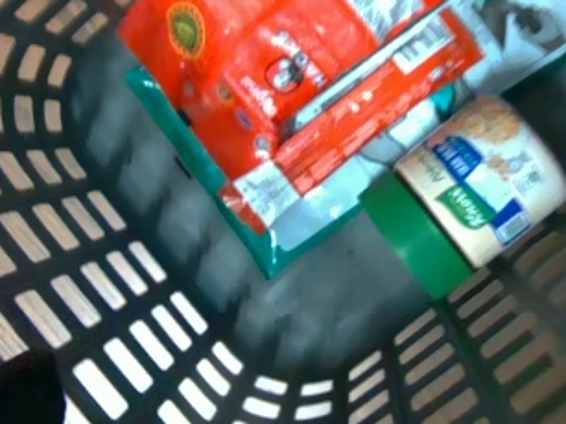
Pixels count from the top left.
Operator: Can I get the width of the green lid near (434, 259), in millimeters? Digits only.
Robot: 22
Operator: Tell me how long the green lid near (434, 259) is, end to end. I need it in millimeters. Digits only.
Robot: 62
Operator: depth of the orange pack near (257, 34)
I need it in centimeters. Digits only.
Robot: 29.7
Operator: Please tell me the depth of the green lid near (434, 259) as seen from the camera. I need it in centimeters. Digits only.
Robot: 27.2
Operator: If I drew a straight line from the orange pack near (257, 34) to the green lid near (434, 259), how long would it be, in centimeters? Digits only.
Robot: 13.9
